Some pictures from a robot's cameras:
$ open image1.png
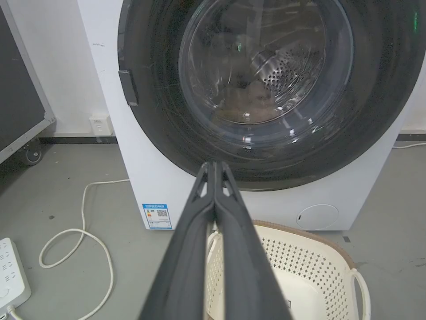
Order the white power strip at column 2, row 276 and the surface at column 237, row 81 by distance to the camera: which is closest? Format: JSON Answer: {"answer": "surface at column 237, row 81"}
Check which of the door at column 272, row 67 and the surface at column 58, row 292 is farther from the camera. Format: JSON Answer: {"answer": "surface at column 58, row 292"}
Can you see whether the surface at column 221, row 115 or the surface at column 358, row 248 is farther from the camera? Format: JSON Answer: {"answer": "surface at column 358, row 248"}
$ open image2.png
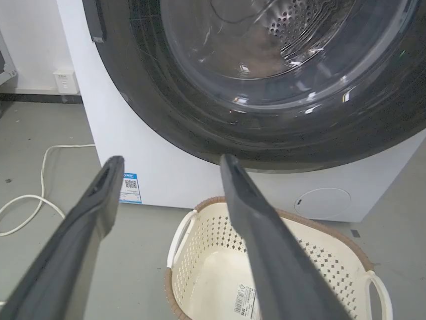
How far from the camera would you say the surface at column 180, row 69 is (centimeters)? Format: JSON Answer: {"answer_cm": 38}
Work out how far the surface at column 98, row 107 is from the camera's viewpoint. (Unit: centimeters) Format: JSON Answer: {"answer_cm": 42}
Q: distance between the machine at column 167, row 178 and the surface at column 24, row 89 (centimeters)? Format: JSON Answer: {"answer_cm": 97}
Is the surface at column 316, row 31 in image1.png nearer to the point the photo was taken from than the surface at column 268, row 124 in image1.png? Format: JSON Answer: {"answer": true}
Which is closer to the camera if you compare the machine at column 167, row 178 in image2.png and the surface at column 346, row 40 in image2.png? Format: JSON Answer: {"answer": "surface at column 346, row 40 in image2.png"}
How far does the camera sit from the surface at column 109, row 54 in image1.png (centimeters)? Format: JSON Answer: {"answer_cm": 38}
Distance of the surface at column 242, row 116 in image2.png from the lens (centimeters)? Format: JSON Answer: {"answer_cm": 40}
